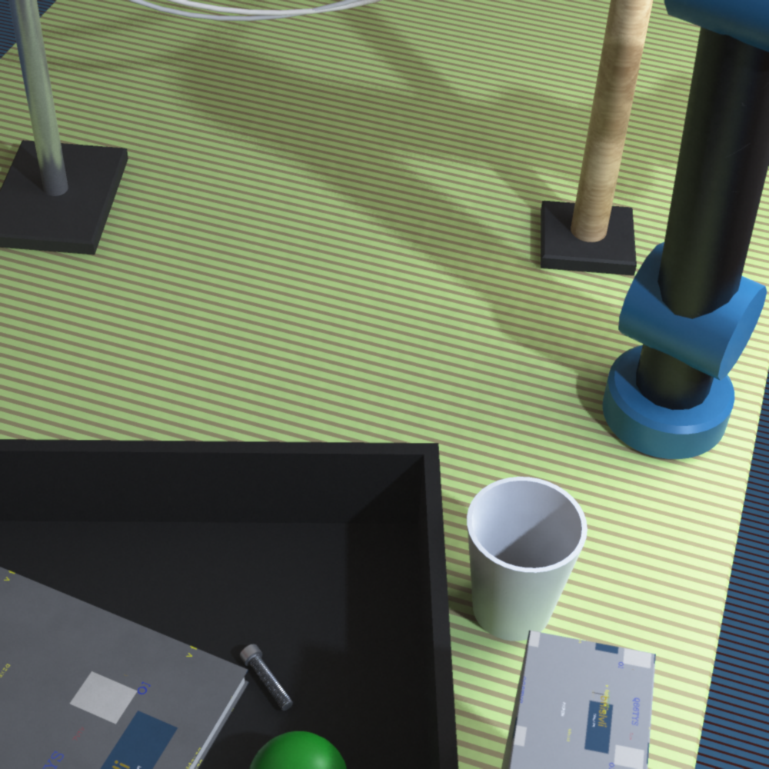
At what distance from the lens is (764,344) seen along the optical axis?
1.06 metres

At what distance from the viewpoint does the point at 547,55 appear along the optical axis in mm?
1327

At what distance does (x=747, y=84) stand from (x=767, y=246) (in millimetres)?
430

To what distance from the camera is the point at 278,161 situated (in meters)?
1.20

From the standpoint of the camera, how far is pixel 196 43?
4.330ft

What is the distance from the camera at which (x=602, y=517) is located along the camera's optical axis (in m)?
0.93

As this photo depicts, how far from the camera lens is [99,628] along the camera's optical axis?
0.83 metres

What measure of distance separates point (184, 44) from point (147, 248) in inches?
11.88

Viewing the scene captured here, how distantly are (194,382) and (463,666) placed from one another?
1.002 feet

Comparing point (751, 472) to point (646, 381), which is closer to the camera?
point (646, 381)

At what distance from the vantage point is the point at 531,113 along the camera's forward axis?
1.26 m

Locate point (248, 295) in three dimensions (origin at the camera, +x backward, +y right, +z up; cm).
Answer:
(-107.4, -10.8, 7.0)

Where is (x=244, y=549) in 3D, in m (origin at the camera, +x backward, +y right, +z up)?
(-0.899, -0.093, -0.109)

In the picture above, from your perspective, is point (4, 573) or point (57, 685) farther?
point (4, 573)

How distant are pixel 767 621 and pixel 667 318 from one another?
859mm

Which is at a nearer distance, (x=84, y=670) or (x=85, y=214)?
(x=84, y=670)

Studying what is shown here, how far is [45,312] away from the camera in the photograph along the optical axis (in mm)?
1052
